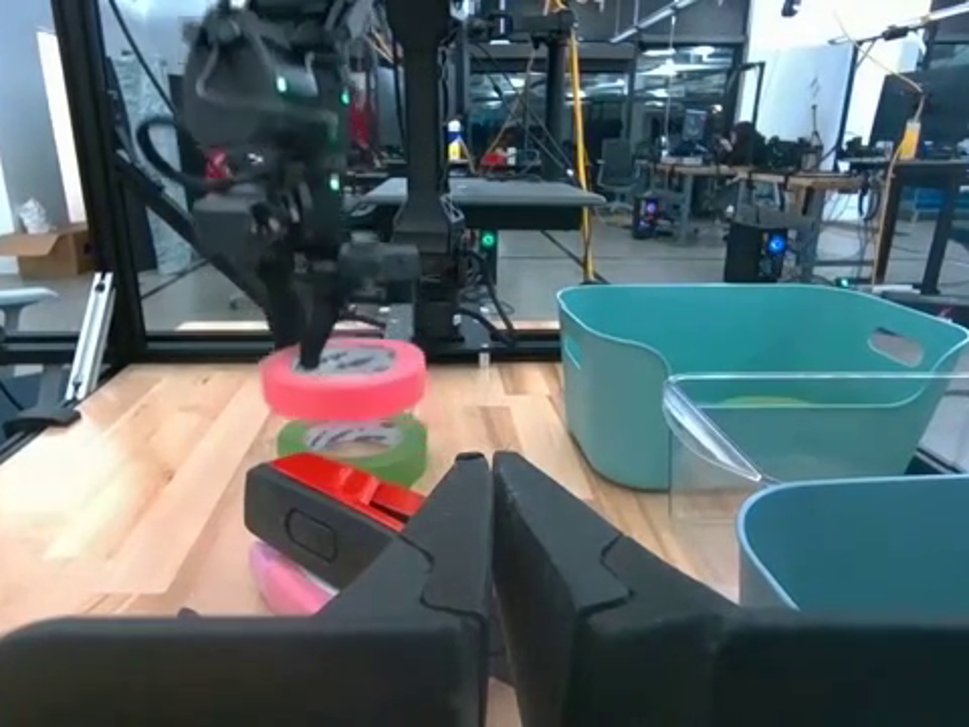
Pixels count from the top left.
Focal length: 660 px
The pink tape roll at pixel (366, 384) lies roughly 32.9 cm from the fingertips.
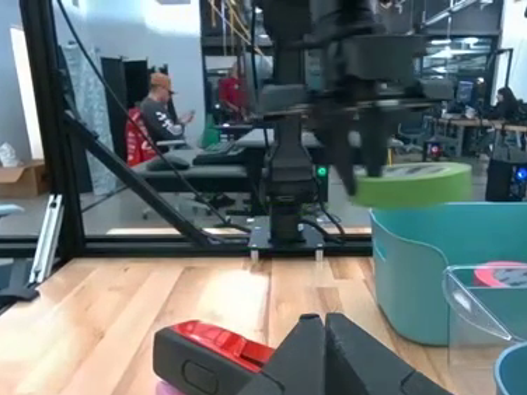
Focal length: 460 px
The tape at pixel (415, 184) lies roughly 33.1 cm from the fingertips.
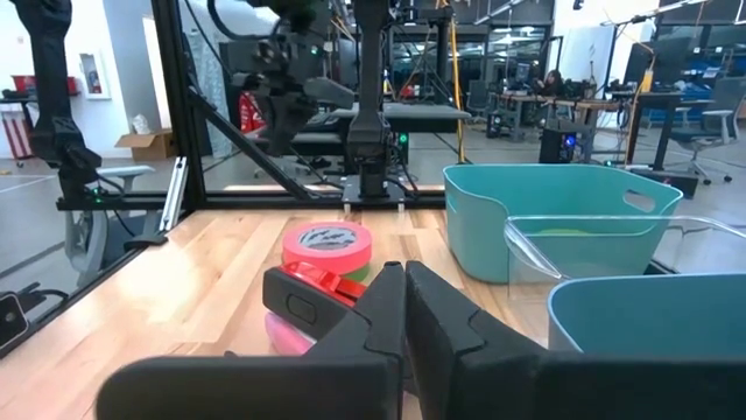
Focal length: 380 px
The pink tape roll at pixel (328, 244) lies roughly 38.9 cm from the fingertips.
